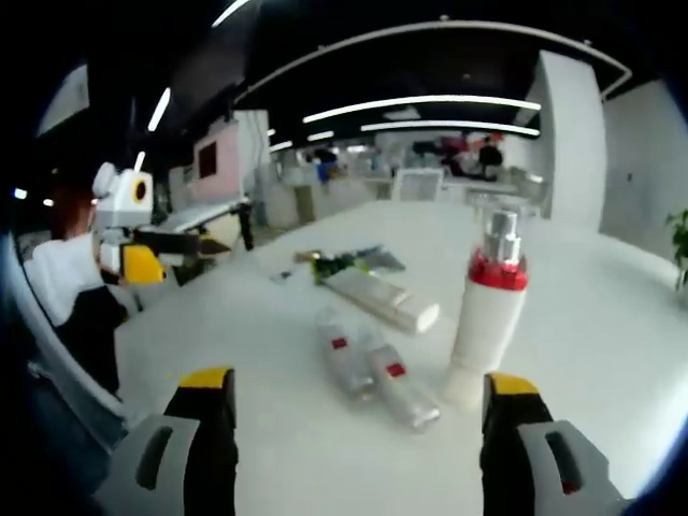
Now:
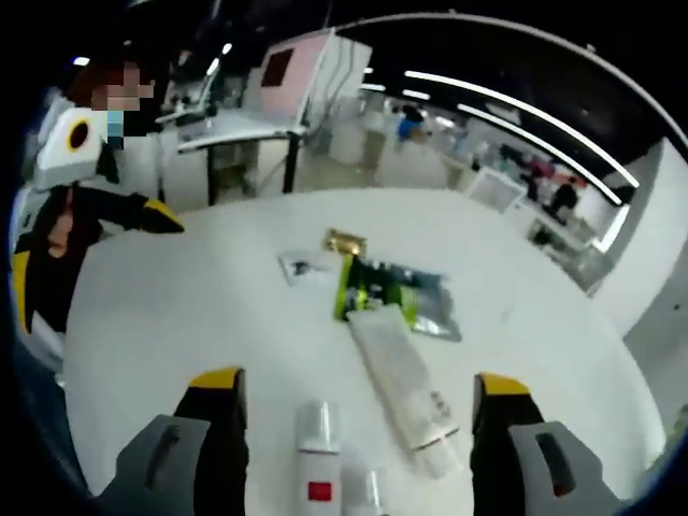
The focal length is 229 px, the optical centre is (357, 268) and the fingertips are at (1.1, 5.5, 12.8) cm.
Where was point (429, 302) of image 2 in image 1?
[374, 260]
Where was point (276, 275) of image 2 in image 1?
[270, 285]
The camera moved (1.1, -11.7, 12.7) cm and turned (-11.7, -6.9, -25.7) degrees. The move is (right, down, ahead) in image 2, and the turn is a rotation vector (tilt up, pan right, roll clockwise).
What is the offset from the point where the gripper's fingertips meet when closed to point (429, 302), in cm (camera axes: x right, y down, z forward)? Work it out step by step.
Match in image 1: (374, 260)
Lens distortion: small
With the camera's turn undone = (374, 260) rotated by (11.7, 6.9, 25.7) degrees = (415, 228)
Parallax in y = 228 - 302 = -74 px
Pixels from centre = 228 - 268 = -40 px
Depth = (focal length · move down - pixels from centre · move ahead) / parallax = (229 · (-11.7) - (-40) · 12.7) / (-74) = (-2679.3 - (-508)) / (-74) = -2171.3 / (-74) = 29.3 cm
Right of the camera ≈ 9.6 cm
Down from the camera ≈ 4.6 cm
From the fingertips = (right, down, depth) - fingertips = (9.6, 4.6, 29.3) - (1.1, 5.5, 12.8) = (8.5, -0.9, 16.5) cm
If I closed now, would that point be between the fingertips? no
